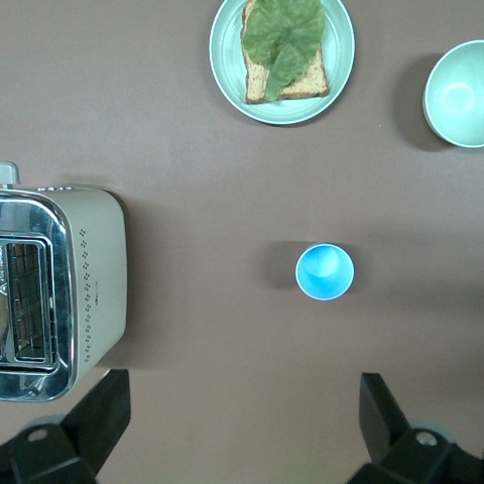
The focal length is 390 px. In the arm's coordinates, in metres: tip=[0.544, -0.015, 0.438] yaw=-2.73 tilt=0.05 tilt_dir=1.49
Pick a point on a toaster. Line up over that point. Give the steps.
Toaster: at (52, 239)
Spot straight below the gripper: (270, 249)
Error right in the image ≈ -0.234 m
Error up in the image ≈ 0.039 m
Image right, in the arm's axes = (cos(yaw), sin(yaw)) = (cos(-2.73), sin(-2.73)) = (-0.916, -0.400)
Image up, in the arm's axes = (-sin(yaw), cos(yaw)) = (0.400, -0.916)
Move = error right × image right + error up × image up = -0.234 × (-0.916, -0.400) + 0.039 × (0.400, -0.916) = (0.230, 0.058) m
New position = tip + move = (0.544, -0.015) + (0.230, 0.058) = (0.774, 0.043) m
Distance to move = √(0.230² + 0.058²) = 0.237 m
Lined up before the move (within 0.02 m)? 0.237 ≥ 0.02, so no
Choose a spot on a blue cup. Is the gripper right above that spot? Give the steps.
Blue cup: at (324, 267)
Spot straight below the gripper: (270, 249)
Error right in the image ≈ 0.082 m
Error up in the image ≈ -0.028 m
Image right, in the arm's axes = (cos(yaw), sin(yaw)) = (cos(-2.73), sin(-2.73)) = (-0.916, -0.400)
Image up, in the arm's axes = (-sin(yaw), cos(yaw)) = (0.400, -0.916)
Move = error right × image right + error up × image up = 0.082 × (-0.916, -0.400) + (-0.028) × (0.400, -0.916) = (-0.086, -0.007) m
New position = tip + move = (0.544, -0.015) + (-0.086, -0.007) = (0.458, -0.022) m
Distance to move = √((-0.086)² + (-0.007)²) = 0.086 m
Lined up (within 0.02 m)? 0.086 ≥ 0.02, so no
